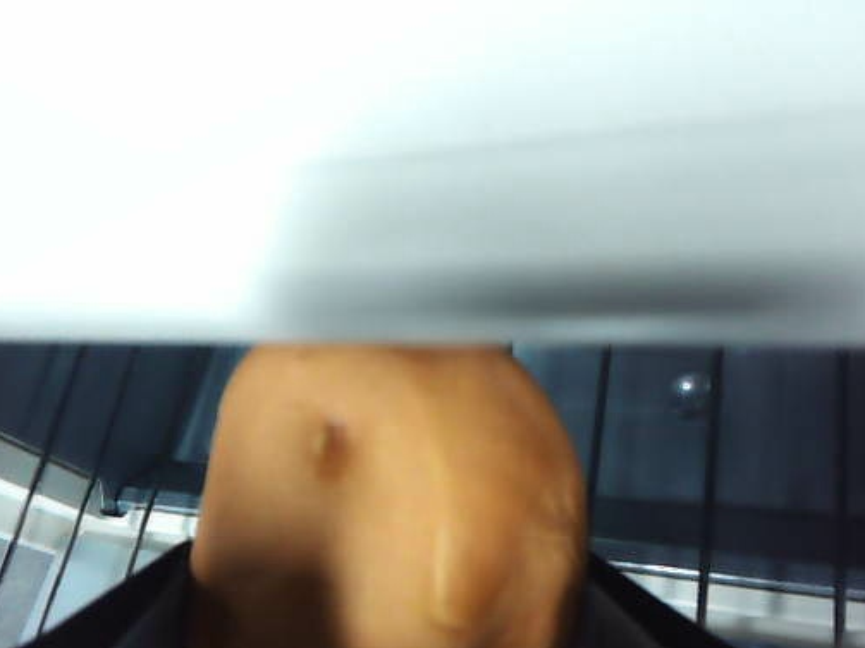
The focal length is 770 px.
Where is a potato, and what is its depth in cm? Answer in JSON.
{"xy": [387, 557], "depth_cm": 9.6}
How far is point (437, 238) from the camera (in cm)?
6.3
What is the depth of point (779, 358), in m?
0.213
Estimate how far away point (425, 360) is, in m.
0.100
